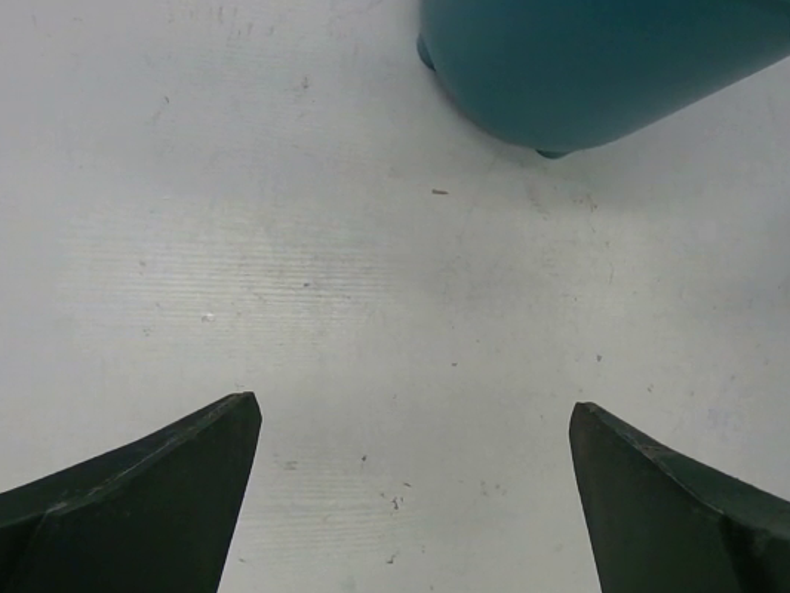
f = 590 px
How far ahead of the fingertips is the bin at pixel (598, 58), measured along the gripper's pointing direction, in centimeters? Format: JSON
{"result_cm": 21.1}
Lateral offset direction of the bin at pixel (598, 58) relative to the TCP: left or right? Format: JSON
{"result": "right"}
